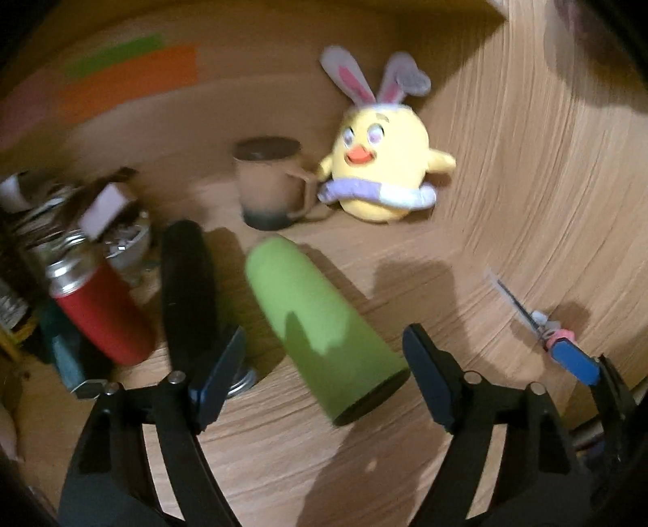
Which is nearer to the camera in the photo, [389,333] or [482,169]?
[389,333]

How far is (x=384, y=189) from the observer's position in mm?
281

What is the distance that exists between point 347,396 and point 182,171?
1.139 feet

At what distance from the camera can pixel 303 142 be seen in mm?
368

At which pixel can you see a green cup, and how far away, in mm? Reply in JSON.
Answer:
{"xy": [320, 324], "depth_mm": 164}

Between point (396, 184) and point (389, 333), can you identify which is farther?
point (396, 184)

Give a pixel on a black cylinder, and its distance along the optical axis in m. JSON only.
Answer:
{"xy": [188, 292], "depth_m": 0.179}

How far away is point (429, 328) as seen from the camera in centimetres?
23.2

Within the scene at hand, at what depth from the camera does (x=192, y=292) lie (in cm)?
18.0

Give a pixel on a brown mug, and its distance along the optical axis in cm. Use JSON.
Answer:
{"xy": [269, 183], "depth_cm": 29.1}

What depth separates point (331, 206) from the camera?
405 mm

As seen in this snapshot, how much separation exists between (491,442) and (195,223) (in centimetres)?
37.9

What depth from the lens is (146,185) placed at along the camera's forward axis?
28.0 cm

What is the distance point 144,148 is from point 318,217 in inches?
11.21

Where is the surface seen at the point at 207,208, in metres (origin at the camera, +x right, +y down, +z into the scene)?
(-0.182, -0.086, 0.355)

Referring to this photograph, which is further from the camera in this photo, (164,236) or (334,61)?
(334,61)

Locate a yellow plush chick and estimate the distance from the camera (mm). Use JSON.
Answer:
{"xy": [385, 162], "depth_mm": 290}

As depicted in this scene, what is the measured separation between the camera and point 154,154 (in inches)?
10.32

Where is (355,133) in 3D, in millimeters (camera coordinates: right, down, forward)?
(44, -175, 304)

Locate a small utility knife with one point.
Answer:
(543,328)

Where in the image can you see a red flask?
[97,308]

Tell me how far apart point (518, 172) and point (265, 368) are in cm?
35.6

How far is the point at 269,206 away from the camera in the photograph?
31.5 centimetres
